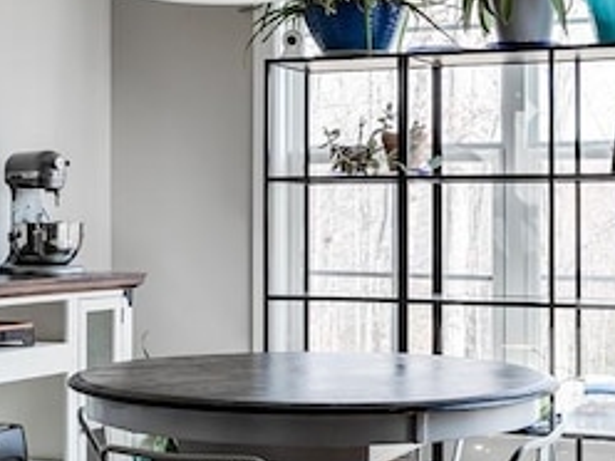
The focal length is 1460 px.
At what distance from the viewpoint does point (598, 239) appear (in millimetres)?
4776

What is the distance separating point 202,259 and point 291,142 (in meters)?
0.55

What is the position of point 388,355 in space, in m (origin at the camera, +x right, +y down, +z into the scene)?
(0.20, 0.31, 3.66)

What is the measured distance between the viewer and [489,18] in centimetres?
476

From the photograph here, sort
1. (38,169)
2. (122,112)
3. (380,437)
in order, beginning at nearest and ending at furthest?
(380,437) → (38,169) → (122,112)

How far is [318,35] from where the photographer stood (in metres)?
4.69

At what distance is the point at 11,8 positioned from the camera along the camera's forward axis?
5000mm

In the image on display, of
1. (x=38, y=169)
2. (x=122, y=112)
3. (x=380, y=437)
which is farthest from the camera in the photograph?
(x=122, y=112)

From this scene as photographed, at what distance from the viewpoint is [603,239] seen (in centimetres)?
477

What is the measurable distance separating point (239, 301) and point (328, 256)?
404 millimetres

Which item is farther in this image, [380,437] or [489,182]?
[489,182]

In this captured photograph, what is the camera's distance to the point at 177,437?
9.42 ft

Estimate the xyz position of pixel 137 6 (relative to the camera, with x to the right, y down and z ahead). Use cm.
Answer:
(-65, -85, 551)

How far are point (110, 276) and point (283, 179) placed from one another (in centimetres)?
67

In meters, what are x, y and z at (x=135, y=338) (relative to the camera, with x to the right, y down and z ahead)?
(-0.65, 0.41, 5.52)

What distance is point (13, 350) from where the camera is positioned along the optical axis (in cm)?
431

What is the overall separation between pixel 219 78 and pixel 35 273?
1.18 meters

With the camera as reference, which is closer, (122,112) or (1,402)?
(1,402)

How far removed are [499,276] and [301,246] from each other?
2.50 ft

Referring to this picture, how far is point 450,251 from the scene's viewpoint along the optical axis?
195 inches

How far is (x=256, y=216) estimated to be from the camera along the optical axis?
5286 mm

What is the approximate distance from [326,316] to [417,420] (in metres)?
2.38
